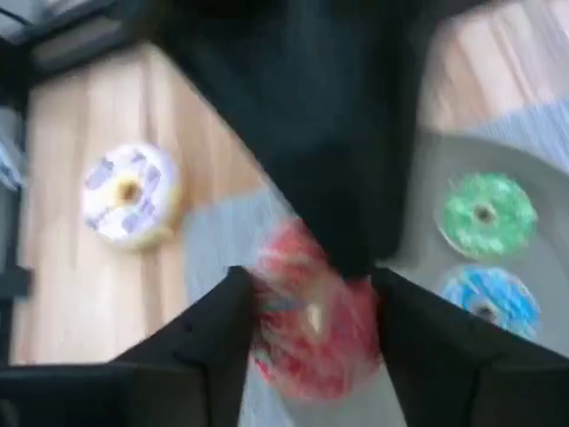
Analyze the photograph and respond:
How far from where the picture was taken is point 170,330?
0.225ft

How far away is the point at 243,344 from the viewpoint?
86mm

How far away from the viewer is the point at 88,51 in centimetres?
37.0

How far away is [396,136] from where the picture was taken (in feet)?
0.286

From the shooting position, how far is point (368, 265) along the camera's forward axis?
87 mm

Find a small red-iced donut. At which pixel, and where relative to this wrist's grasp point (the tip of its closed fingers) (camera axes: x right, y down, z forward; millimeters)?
(308, 319), offset (-2, 7, -15)

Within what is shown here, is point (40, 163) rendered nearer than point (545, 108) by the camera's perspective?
No

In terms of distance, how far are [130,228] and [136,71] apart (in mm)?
172

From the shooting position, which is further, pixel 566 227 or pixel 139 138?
pixel 139 138

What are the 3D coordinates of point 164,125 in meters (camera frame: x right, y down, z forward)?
(-0.105, -0.076, 0.330)

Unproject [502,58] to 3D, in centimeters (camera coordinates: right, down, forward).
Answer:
(14.7, -10.5, 26.2)

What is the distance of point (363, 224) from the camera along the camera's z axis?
8.2 centimetres

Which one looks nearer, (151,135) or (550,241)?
(550,241)

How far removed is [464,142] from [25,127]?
0.404 metres

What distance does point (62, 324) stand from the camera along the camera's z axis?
298mm

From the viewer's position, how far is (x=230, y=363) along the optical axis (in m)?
0.075

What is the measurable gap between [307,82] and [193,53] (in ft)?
0.094
